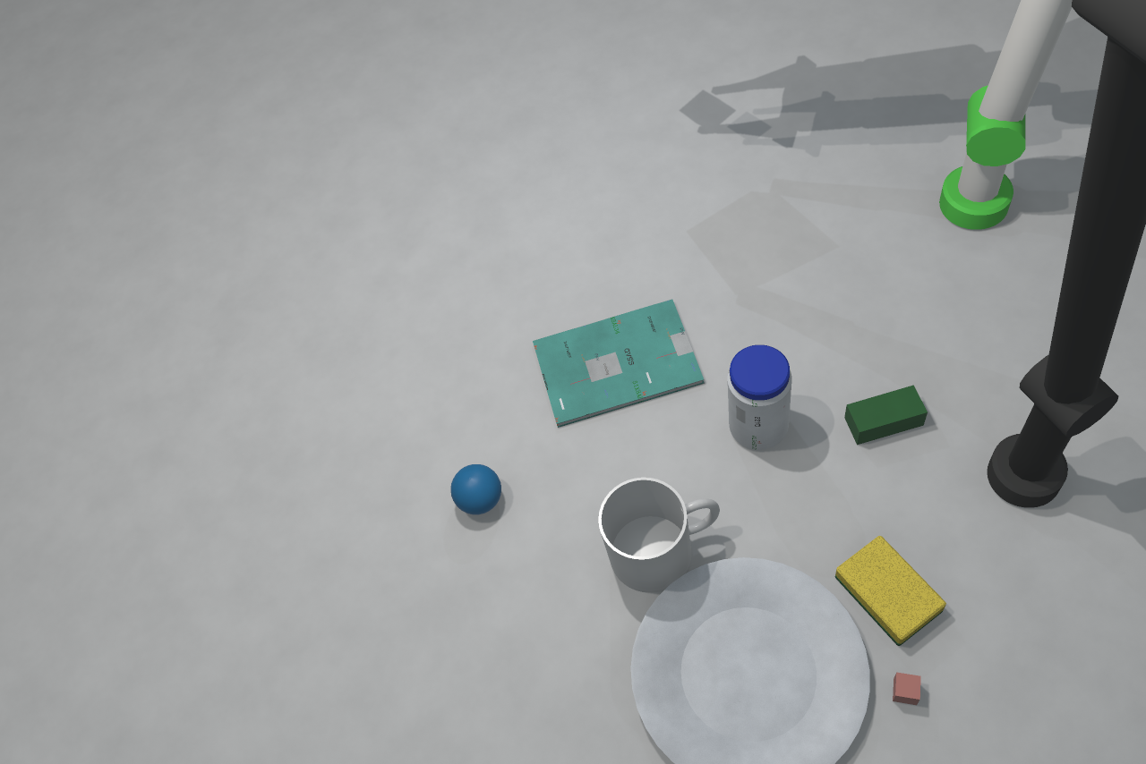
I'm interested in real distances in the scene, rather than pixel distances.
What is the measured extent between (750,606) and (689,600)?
0.206 ft

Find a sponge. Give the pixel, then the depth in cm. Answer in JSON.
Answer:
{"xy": [890, 590], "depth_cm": 102.2}

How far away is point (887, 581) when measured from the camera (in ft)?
3.370

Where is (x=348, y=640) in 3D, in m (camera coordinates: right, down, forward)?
(-0.243, 0.279, 1.105)

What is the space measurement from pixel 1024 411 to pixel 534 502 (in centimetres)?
55.3

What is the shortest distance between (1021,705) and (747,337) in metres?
0.493

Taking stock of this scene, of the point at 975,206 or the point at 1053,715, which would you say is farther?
the point at 975,206

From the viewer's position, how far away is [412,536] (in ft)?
3.798

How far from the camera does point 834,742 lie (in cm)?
96.6

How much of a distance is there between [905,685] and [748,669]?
150 mm

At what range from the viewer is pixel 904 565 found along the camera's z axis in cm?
103.3

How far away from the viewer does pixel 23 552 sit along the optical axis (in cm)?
122.2

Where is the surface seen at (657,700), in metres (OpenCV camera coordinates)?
(0.084, 0.316, 1.013)

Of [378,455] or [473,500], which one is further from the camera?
[378,455]

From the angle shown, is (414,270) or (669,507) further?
(414,270)

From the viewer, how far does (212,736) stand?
1.072 meters

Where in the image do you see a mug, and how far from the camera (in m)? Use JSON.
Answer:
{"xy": [650, 531], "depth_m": 1.114}

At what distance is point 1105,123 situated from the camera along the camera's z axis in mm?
579

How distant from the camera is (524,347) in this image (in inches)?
49.92
